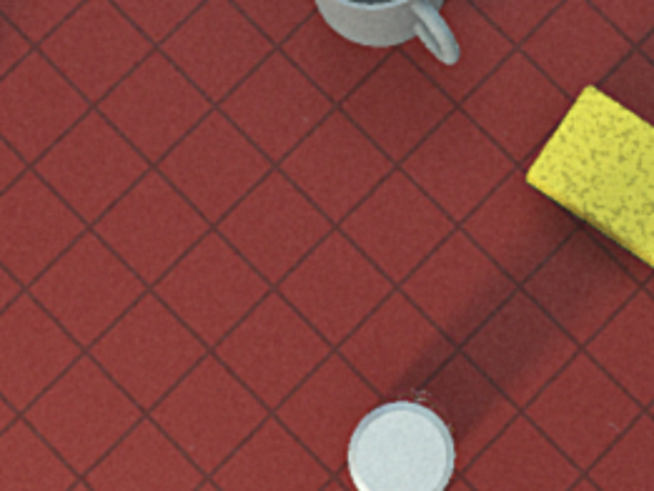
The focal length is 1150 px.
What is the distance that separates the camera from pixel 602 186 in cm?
67.8

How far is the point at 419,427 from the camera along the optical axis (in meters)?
0.577

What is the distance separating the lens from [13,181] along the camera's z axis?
746 millimetres

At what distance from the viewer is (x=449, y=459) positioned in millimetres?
577

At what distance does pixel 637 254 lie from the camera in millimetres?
691

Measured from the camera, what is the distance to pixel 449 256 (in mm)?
716

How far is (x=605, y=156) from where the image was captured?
0.679 meters
